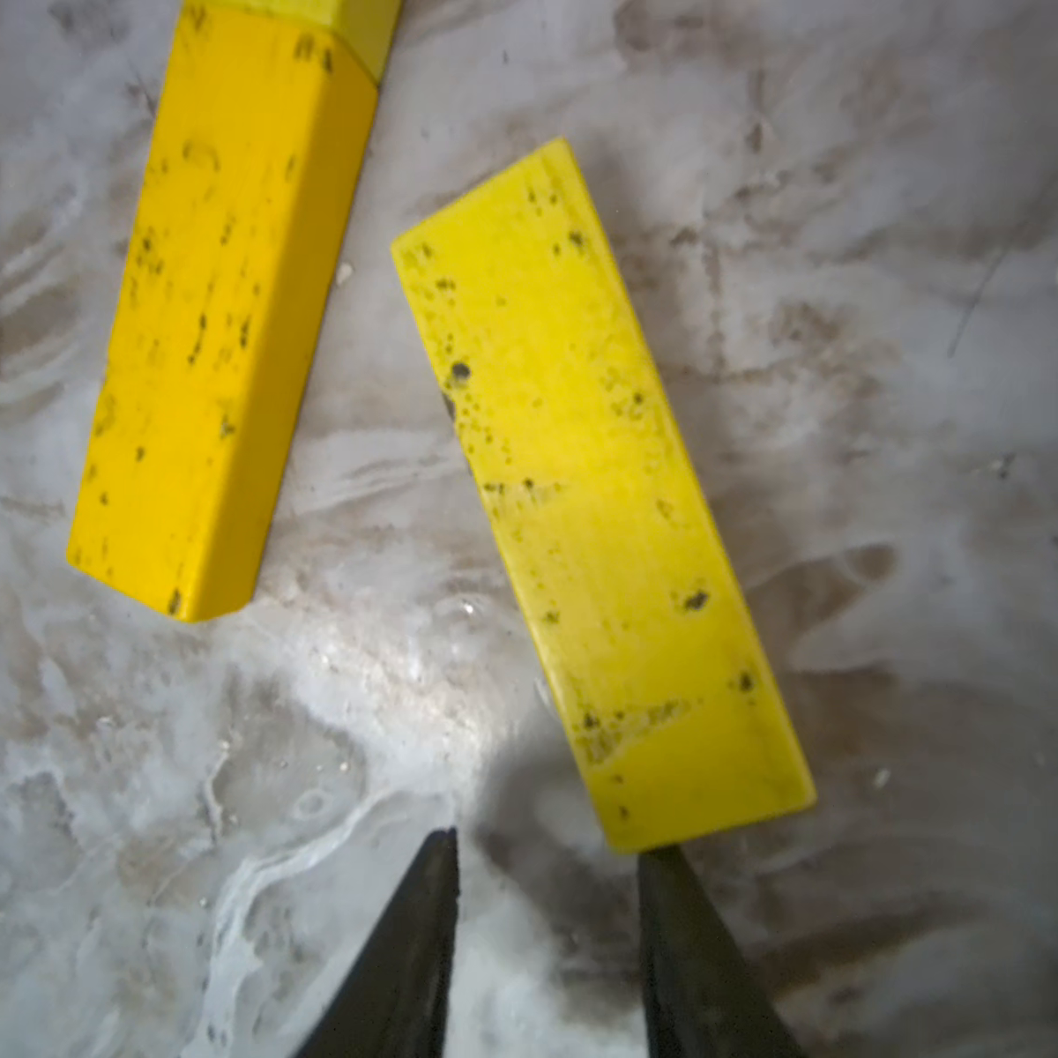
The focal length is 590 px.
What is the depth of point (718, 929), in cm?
7.2
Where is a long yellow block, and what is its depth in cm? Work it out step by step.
Location: (264, 115)
Opposite edges: (122, 291), (316, 335)
Size in the image = √((316 − 122)² + (335 − 291)²) = 199 px
True size ≈ 3.2 cm
Depth = focal length × true size / size in the image = 590 × 3.2 / 199 = 9.5 cm
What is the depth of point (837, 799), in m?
0.089
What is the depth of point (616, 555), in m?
0.079
